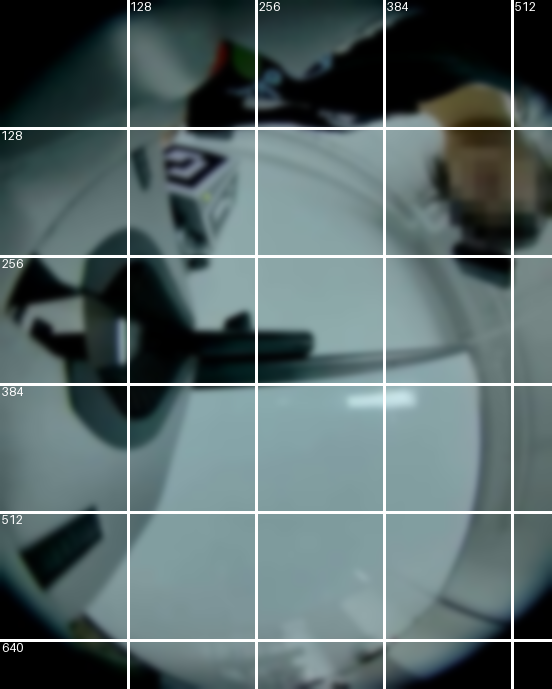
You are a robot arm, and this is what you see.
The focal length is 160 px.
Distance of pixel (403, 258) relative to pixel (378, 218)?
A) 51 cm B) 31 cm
A) 51 cm

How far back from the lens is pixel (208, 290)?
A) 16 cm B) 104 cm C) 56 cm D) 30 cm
C) 56 cm

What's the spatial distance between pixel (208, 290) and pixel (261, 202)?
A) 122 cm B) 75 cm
B) 75 cm

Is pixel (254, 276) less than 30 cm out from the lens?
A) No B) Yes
A) No

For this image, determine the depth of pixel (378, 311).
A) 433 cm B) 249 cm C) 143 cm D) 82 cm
D) 82 cm

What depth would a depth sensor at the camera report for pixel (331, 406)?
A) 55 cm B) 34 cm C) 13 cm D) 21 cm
A) 55 cm

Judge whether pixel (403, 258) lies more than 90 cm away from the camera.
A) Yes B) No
A) Yes

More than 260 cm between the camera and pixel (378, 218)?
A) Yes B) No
B) No

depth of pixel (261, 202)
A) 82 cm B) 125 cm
A) 82 cm

